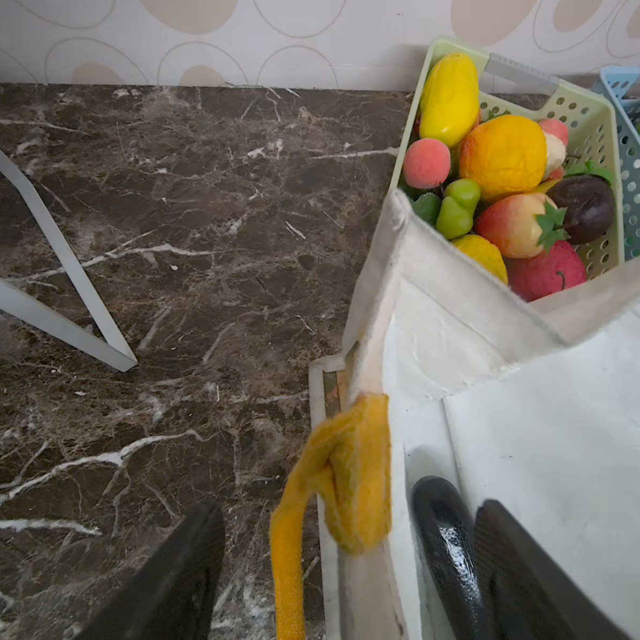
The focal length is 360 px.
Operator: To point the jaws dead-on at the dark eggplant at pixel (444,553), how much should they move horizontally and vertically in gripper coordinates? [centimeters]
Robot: right: 7.0 centimetres, then down: 16.2 centimetres
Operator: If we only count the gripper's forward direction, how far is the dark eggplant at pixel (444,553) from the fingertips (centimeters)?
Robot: 9.4 centimetres
